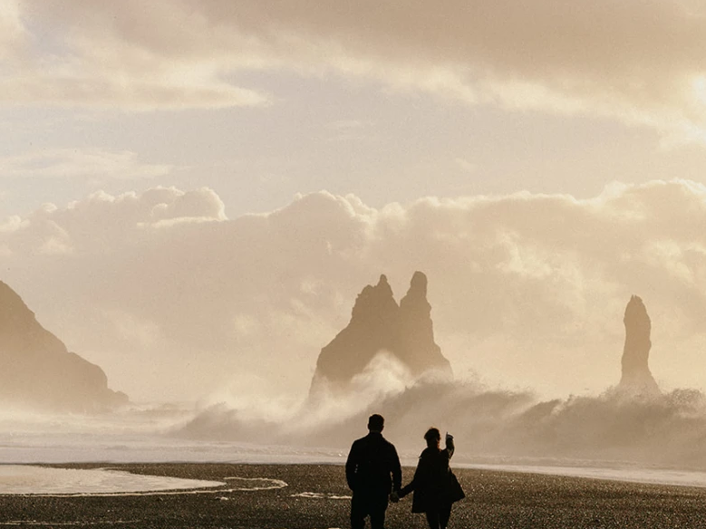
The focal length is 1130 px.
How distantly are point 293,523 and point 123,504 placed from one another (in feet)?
15.6

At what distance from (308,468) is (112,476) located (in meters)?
7.80

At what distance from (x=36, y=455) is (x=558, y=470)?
20816 mm

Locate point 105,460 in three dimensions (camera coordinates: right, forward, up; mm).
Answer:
(-9287, 42974, -7386)

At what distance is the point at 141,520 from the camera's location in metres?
21.6

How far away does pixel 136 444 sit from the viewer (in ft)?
203

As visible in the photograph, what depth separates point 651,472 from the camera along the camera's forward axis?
144ft

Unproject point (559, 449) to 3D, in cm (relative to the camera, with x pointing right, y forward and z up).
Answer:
(1174, 6408, -1054)

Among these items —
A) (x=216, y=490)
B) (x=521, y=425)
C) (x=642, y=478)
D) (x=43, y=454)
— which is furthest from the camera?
(x=521, y=425)

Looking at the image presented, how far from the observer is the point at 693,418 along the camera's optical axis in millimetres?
58229

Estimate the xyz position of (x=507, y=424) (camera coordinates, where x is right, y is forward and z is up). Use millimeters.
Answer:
(9656, 70338, -9972)

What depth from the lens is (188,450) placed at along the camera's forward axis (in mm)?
54493

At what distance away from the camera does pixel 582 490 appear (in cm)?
3211

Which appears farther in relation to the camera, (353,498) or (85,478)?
(85,478)

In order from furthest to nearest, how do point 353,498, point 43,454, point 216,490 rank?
point 43,454
point 216,490
point 353,498

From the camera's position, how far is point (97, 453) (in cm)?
4868

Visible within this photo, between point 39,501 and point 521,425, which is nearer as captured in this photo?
point 39,501

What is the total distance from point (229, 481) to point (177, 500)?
700 cm

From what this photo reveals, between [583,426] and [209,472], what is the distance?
33038 mm

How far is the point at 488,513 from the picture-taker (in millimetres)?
24739

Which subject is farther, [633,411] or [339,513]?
[633,411]

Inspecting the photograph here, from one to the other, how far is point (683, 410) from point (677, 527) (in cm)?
3896

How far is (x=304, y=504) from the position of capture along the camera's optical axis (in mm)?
25810
